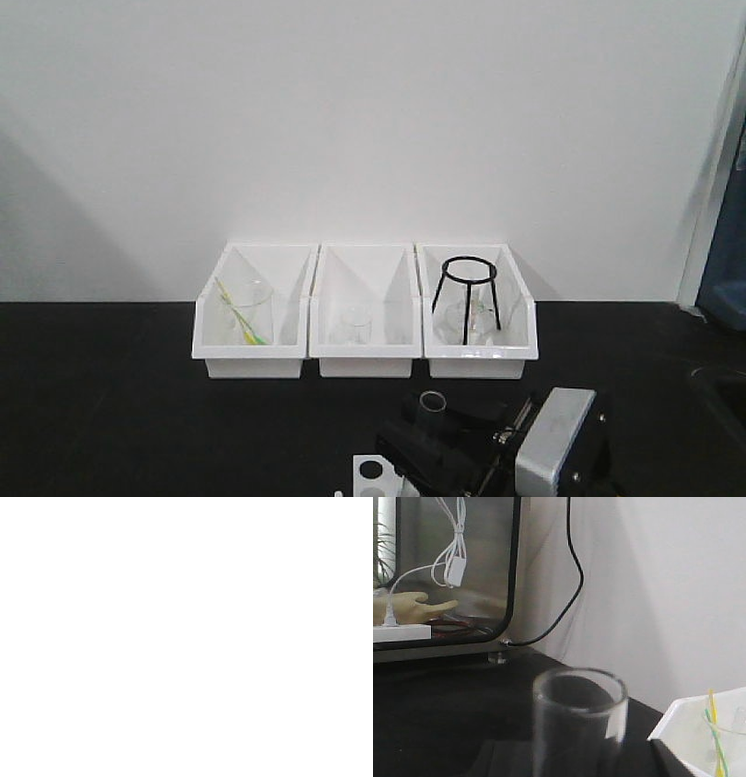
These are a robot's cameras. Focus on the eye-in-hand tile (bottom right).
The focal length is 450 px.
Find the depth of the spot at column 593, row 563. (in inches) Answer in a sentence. From the lens, the spot at column 593, row 563 is about 39.6 inches away.
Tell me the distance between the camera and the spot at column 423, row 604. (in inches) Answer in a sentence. From the lens, the spot at column 423, row 604 is about 39.1 inches away.
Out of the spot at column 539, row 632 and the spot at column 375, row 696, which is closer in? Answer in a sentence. For the spot at column 539, row 632 versus the spot at column 375, row 696, closer to the camera is the spot at column 375, row 696.
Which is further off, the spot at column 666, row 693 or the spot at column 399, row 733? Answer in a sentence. In terms of distance to the camera, between the spot at column 666, row 693 and the spot at column 399, row 733 the larger belongs to the spot at column 666, row 693.
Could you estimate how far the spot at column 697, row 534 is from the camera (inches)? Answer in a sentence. Along the camera's viewing axis, the spot at column 697, row 534 is 30.9 inches out.
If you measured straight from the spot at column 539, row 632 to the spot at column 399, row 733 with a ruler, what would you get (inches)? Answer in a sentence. In the real scene, the spot at column 539, row 632 and the spot at column 399, row 733 are separated by 20.6 inches, point to point.
